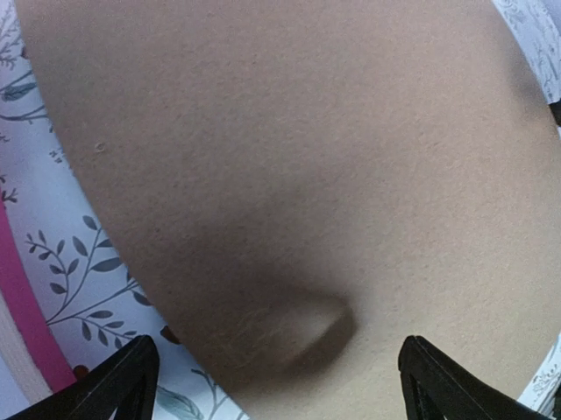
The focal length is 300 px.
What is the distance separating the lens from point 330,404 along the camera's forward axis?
11.0cm

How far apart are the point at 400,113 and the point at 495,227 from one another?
0.088 metres

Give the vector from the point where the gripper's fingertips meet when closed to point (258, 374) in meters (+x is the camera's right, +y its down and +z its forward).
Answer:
(-0.008, 0.014, 0.010)

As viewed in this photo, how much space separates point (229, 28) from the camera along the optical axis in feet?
0.348

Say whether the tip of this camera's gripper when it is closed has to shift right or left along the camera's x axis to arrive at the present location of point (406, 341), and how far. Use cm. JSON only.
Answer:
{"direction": "right", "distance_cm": 4.5}

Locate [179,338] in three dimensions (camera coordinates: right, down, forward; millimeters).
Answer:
(-36, 48, 98)

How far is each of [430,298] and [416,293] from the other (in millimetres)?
10

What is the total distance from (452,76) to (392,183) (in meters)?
0.081

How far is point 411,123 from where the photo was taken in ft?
0.411

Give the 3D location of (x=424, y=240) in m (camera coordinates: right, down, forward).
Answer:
(0.066, 0.016, 0.124)

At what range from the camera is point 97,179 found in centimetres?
9.3

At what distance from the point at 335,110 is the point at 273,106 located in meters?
0.026

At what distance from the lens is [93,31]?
0.302 ft

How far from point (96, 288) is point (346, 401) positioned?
11.4 centimetres

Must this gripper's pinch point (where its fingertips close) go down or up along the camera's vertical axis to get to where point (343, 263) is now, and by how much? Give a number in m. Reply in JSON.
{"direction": "up", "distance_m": 0.029}

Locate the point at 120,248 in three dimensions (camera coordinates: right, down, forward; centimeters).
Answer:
(-5.5, 1.5, 9.4)

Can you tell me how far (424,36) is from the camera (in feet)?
0.438

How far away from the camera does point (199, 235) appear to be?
0.100 meters

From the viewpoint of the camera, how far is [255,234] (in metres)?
0.105

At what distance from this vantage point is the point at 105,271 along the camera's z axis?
0.304 ft

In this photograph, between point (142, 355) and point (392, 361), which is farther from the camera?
point (392, 361)

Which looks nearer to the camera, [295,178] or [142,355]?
[142,355]

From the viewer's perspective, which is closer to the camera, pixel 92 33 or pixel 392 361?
pixel 92 33

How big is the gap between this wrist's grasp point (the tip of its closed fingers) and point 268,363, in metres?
0.015
